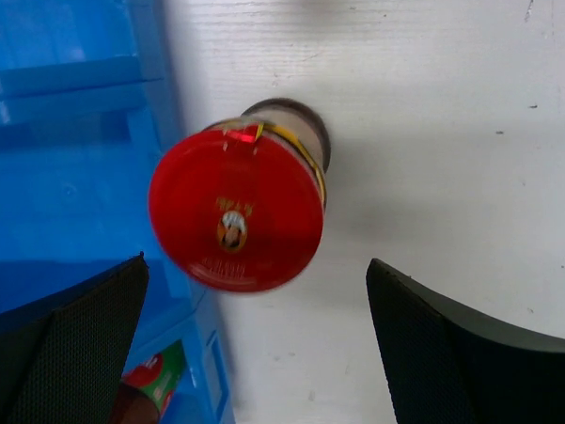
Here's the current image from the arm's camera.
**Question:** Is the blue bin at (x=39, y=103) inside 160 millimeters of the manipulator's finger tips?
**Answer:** Yes.

